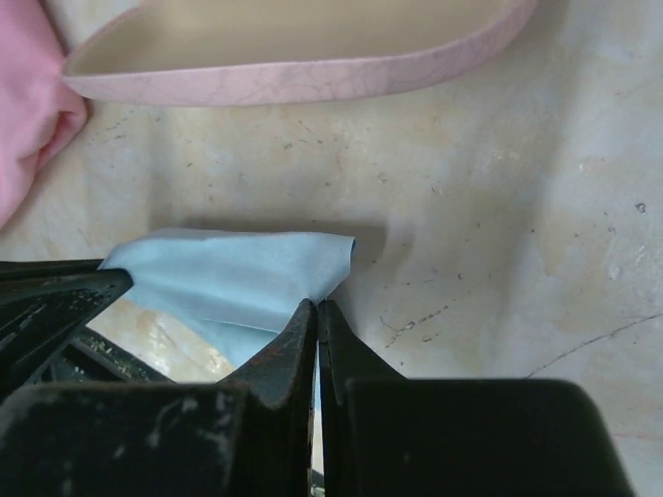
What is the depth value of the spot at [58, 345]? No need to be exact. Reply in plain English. The estimated depth of the spot at [58, 345] from the camera is 0.19 m.
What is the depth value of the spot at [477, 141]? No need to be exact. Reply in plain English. The estimated depth of the spot at [477, 141] from the camera is 0.13 m.
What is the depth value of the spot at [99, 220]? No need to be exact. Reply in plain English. The estimated depth of the spot at [99, 220] from the camera is 0.24 m.
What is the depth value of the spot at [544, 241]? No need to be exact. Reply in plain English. The estimated depth of the spot at [544, 241] from the camera is 0.12 m.
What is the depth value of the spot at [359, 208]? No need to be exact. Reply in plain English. The estimated depth of the spot at [359, 208] from the camera is 0.15 m.
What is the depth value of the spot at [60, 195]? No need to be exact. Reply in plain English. The estimated depth of the spot at [60, 195] from the camera is 0.26 m.
